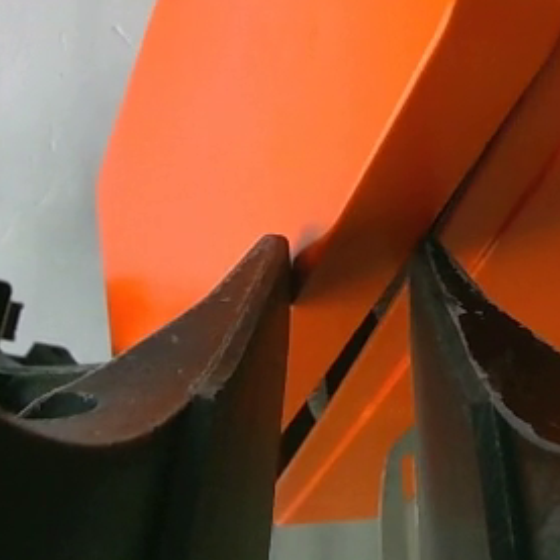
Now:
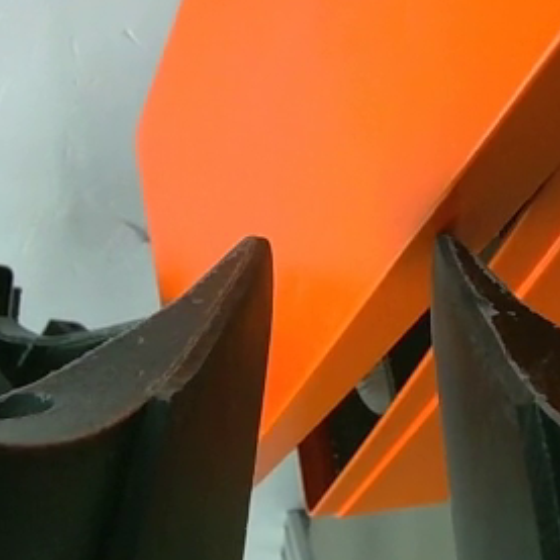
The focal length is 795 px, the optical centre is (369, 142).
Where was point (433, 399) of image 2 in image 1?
[357, 424]
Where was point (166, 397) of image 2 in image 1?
on the gripper
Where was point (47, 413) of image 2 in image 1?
on the gripper
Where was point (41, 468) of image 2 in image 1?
on the gripper
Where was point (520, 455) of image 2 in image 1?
on the gripper
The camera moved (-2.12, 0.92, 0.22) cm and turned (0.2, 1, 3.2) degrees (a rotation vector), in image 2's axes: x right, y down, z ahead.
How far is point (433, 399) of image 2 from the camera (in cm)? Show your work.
Same point in image 1: (357, 424)
Lens distortion: small
With the camera's turn undone = (357, 424) rotated by (-0.2, -1, -3.2) degrees = (359, 428)
Disparity in x = 359 − 433 = -74 px
Pixels from centre = 359 − 369 = -10 px
Depth = (focal length × move right − pixels from centre × move ahead) / disparity = (795 × (-2.12) − (-10) × 0.22) / (-74) = (-1685.4 − (-2.2)) / (-74) = -1683.2 / (-74) = 22.7 cm
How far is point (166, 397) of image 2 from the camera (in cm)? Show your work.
Same point in image 1: it moves with the camera, so can't triangulate
Estimated depth ≈ 7.5 cm
